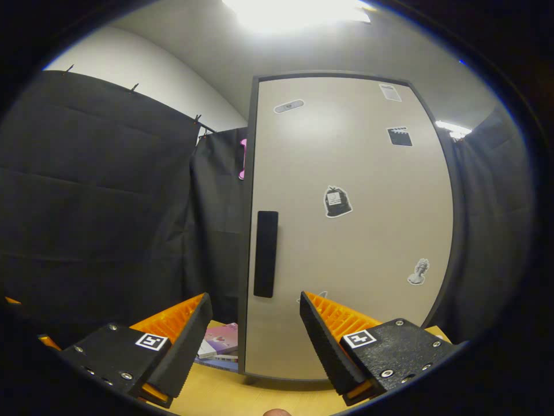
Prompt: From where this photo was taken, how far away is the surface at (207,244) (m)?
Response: 1.041 metres

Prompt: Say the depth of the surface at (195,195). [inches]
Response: 44.3 inches

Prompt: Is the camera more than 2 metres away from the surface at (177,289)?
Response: No

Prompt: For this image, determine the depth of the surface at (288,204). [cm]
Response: 29.3 centimetres

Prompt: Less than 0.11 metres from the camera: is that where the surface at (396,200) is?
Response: No

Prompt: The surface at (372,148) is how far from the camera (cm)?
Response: 26.4 centimetres

